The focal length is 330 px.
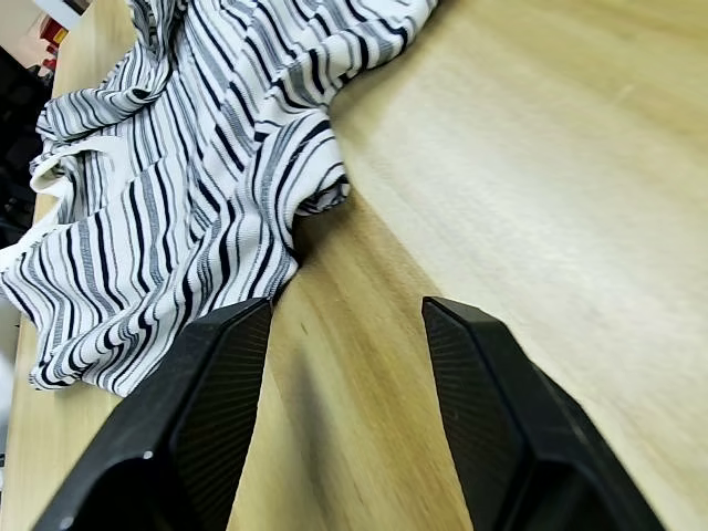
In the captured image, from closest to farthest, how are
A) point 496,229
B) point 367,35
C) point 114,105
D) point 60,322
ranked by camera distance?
point 496,229, point 367,35, point 60,322, point 114,105

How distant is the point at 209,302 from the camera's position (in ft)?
0.437

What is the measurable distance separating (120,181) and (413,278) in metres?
0.218

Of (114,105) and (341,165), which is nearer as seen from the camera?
(341,165)

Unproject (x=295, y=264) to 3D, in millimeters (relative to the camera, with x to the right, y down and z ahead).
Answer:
(-21, -7, 123)

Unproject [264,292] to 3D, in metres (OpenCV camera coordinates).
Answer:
(-0.033, 0.003, 0.123)

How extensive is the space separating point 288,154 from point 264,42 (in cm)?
8.7

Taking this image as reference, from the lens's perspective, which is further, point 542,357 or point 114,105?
point 114,105

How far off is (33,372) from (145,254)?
79 mm

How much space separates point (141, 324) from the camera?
139mm

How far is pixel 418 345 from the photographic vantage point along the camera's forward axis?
0.095 meters

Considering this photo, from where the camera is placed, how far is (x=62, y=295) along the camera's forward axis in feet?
0.573

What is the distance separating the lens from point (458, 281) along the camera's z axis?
0.096 m

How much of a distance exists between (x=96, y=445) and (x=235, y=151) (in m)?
0.131

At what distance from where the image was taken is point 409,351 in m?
0.095

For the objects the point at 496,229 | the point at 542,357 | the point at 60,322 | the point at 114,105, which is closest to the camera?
the point at 542,357

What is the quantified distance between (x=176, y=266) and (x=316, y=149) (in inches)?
3.27

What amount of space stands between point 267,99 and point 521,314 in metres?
0.125

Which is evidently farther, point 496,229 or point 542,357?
point 496,229

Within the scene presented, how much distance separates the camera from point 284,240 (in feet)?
0.396

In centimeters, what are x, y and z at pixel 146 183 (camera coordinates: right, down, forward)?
(-11.5, -5.6, 18.7)

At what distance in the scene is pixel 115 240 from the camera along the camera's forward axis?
0.568 ft

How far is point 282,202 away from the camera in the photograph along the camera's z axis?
0.117 metres
